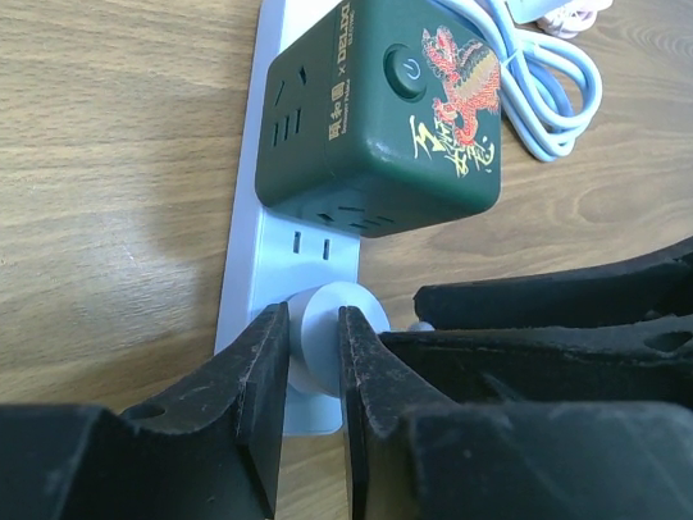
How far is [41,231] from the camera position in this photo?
148 millimetres

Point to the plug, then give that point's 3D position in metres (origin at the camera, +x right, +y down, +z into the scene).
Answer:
(310,334), at (-0.011, 0.022, 0.147)

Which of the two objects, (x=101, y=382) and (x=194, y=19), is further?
(x=194, y=19)

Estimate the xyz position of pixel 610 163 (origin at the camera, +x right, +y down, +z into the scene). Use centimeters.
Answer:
(20.7, -7.6, 39.6)

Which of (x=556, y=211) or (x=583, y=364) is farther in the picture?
(x=556, y=211)

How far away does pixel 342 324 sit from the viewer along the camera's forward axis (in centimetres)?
13.4

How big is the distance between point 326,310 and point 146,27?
12.0cm

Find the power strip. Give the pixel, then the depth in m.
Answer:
(250, 267), 0.163 m

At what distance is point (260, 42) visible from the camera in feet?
0.63

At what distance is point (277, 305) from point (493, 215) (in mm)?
182

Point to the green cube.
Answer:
(387, 100)

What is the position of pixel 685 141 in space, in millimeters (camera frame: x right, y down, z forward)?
(342, -119, 509)

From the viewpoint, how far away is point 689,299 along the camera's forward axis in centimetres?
14.5

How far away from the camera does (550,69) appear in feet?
1.13

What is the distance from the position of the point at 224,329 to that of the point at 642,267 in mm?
134

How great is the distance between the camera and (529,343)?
0.412 feet

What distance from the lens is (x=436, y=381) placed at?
0.14 m

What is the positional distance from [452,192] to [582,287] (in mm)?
57

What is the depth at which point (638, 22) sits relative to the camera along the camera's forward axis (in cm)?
46.6

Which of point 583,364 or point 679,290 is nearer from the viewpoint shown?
point 583,364
